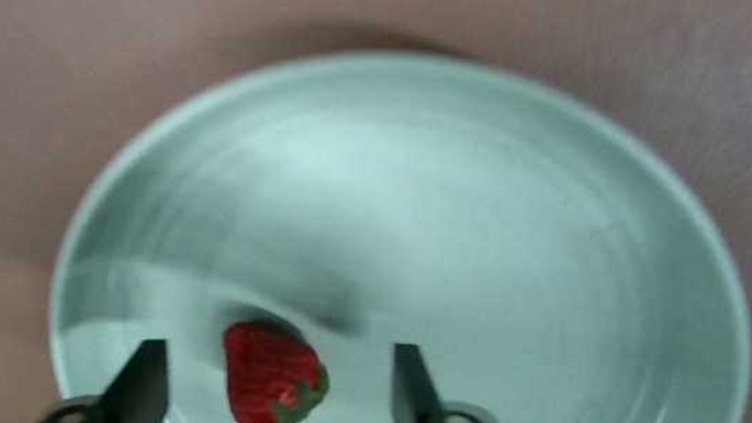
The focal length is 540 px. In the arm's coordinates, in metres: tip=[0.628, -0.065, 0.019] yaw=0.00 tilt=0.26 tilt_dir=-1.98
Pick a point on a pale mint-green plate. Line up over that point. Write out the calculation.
Pale mint-green plate: pixel (518, 205)
Spot straight below the gripper: (279, 386)
Error right in the picture ≈ 0.069 m
Error up in the picture ≈ 0.054 m
Picture right, in the arm's axes = (cos(yaw), sin(yaw)) = (cos(0.00), sin(0.00)) = (1.000, 0.000)
Picture up, in the arm's axes = (-sin(yaw), cos(yaw)) = (0.000, 1.000)
Move = error right · picture right + error up · picture up = 0.069 · (1.000, 0.000) + 0.054 · (0.000, 1.000) = (0.069, 0.054) m
Target = tip + move = (0.628, -0.065) + (0.069, 0.054) = (0.697, -0.011) m
Distance to move = √(0.069² + 0.054²) = 0.088 m
Already lined up (within 0.02 m)? 0.088 ≥ 0.02, so no
